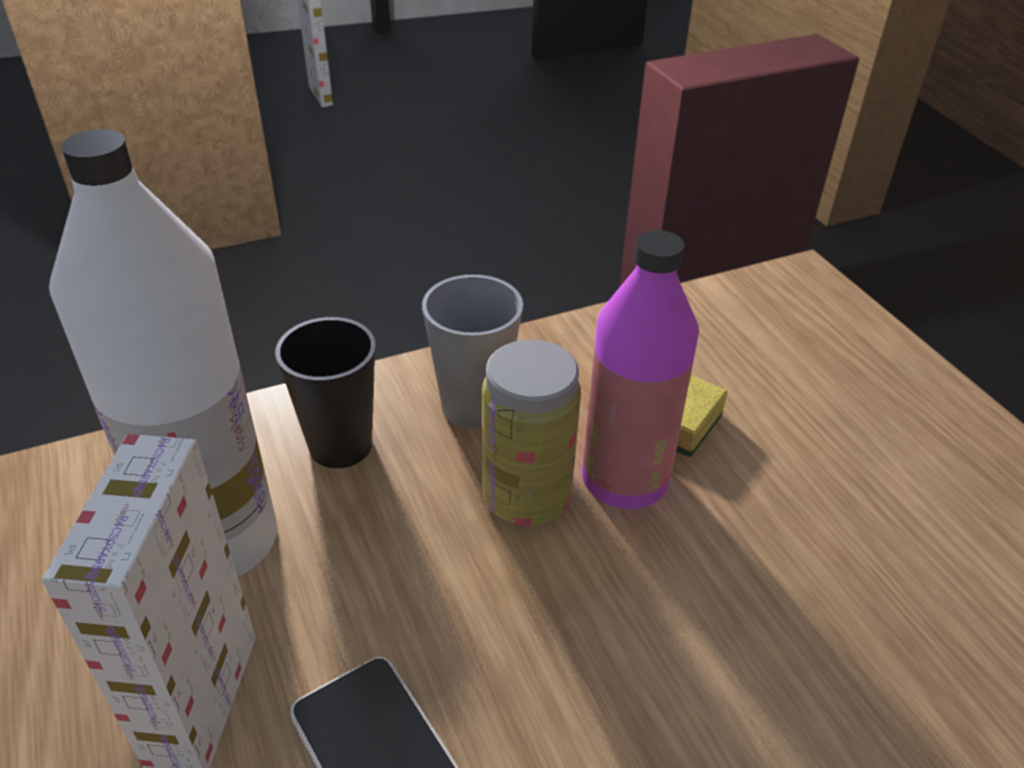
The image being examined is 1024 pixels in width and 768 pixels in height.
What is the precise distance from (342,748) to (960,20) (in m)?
3.48

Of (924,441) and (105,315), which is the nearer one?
(105,315)

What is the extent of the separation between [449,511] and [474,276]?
188 mm

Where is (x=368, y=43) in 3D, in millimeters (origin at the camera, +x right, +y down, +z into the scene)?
(-594, -1410, 3765)

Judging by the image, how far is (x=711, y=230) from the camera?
82.74 inches

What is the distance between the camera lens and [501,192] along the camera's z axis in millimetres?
2879

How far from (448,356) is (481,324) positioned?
68 mm

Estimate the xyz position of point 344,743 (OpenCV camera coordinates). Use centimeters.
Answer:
(-10.0, 21.4, 54.0)

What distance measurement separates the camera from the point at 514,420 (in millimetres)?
601

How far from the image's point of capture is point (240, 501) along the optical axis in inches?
23.69

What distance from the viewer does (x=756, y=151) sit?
6.576ft

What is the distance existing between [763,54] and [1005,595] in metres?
1.58

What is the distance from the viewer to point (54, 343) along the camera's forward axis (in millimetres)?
2283

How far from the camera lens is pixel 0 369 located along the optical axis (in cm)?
220.6

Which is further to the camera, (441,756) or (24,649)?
(24,649)

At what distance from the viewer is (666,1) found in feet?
13.78

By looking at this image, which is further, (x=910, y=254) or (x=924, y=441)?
(x=910, y=254)
